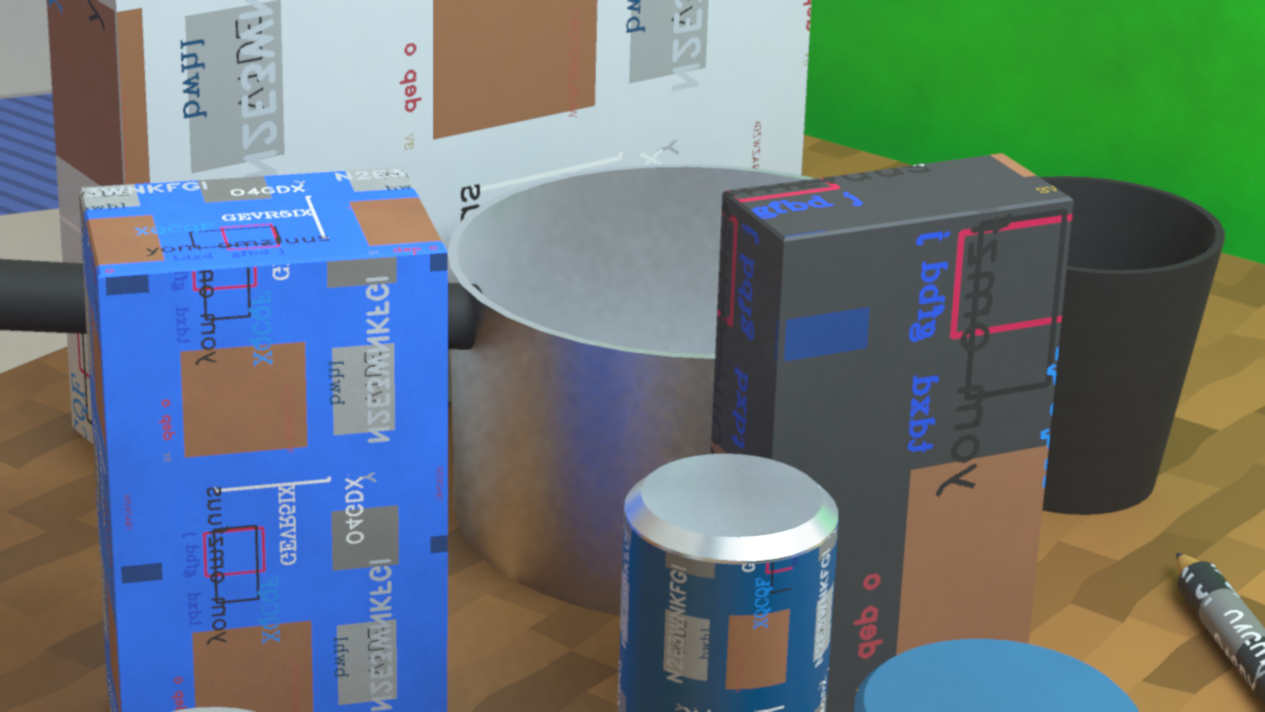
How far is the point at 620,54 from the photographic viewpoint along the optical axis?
1.028m

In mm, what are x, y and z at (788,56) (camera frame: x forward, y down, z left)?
(1077, -116, -60)

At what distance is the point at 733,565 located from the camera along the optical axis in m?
0.664

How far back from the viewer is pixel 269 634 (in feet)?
2.542

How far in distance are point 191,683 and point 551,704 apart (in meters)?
0.123

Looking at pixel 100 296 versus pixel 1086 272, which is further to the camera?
pixel 1086 272

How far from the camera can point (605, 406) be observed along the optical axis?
86.8 cm

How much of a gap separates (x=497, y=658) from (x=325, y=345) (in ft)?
0.546

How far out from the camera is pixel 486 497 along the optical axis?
917 mm

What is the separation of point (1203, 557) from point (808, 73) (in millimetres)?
488

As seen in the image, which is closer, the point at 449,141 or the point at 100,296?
the point at 100,296

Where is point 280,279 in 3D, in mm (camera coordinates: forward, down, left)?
(732, -20, 93)

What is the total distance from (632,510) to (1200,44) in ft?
2.075

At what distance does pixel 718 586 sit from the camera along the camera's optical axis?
26.24 inches

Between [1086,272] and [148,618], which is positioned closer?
[148,618]

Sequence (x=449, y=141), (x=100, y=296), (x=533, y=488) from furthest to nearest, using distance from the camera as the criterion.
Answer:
(x=449, y=141) → (x=533, y=488) → (x=100, y=296)

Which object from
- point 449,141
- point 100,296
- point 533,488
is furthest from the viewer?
point 449,141

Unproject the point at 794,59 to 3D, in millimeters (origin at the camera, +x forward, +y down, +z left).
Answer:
(1080, -115, -63)

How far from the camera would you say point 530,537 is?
90.5cm

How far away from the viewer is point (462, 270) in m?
0.945

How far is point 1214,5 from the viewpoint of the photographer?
1.224 meters

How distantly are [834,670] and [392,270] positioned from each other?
167 mm
